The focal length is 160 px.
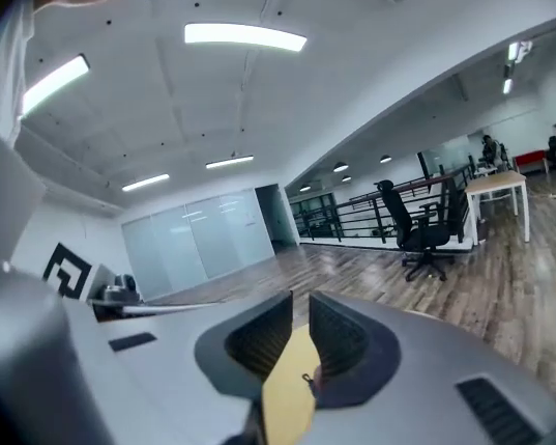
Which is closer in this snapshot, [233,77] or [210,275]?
[233,77]

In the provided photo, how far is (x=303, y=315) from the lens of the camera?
1624 millimetres

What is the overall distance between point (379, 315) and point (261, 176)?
17.429 ft

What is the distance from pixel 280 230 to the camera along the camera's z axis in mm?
5367

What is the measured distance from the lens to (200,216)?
446.1 cm

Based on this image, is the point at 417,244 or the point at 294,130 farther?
the point at 294,130

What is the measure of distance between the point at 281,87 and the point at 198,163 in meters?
3.419

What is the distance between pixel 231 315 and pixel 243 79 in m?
3.385

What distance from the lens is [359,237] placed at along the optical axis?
3.345 metres

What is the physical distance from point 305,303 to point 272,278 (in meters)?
1.346

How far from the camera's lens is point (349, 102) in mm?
2058

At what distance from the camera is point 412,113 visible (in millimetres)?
2774

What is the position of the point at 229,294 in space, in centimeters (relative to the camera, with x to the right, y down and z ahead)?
(-97.6, 141.0, 295.5)

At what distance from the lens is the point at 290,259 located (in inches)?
154.93

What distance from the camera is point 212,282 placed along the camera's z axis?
13.359ft

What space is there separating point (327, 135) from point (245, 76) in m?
1.929

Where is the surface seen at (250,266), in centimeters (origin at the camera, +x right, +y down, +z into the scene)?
(-83.7, 128.8, 459.7)

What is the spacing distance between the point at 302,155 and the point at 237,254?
336.6 centimetres

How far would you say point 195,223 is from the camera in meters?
4.399

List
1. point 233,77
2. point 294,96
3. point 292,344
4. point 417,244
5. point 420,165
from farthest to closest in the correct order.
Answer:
point 420,165 → point 294,96 → point 233,77 → point 417,244 → point 292,344

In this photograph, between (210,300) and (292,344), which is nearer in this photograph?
(292,344)

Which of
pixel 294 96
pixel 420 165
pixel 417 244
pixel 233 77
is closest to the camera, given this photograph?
pixel 417 244

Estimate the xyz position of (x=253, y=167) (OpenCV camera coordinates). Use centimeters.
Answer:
(-84.9, -181.5, 503.4)
